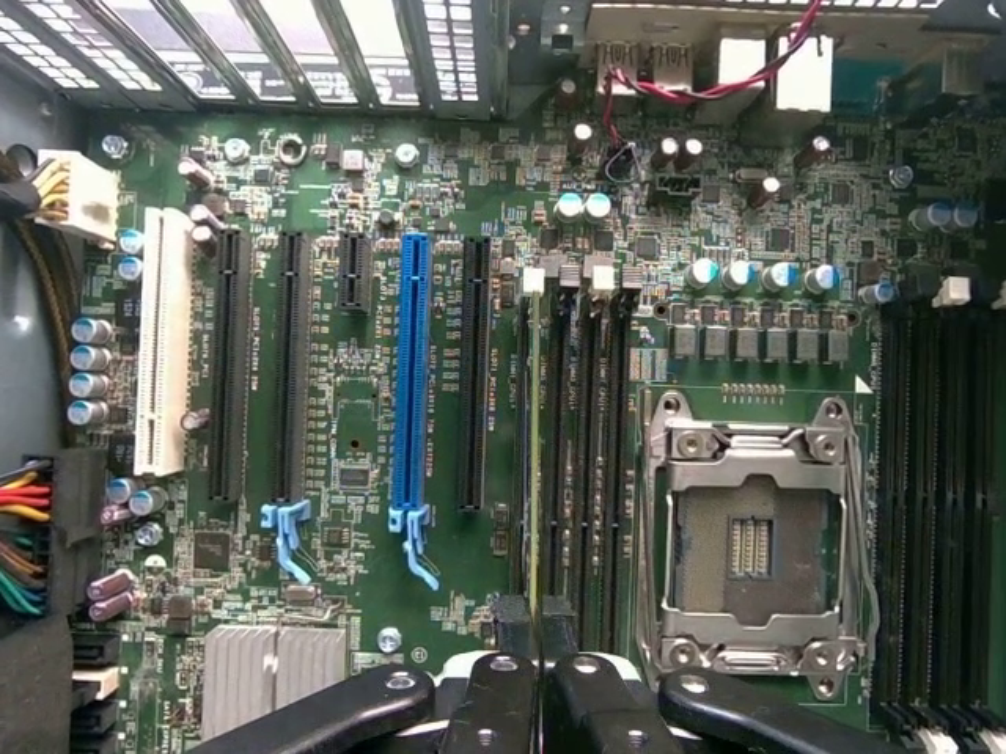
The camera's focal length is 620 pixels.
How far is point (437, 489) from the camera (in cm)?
21.0
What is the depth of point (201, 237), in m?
0.199
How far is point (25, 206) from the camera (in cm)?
16.8
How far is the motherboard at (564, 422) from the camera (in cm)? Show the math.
True size ≈ 30.6 cm
Opposite edges: (81, 436), (980, 411)
Apparent size = √((980 - 81)² + (436 - 411)²) = 899 px
Distance = focal length × true size / apparent size = 620 × 30.6 / 899 = 21.1 cm
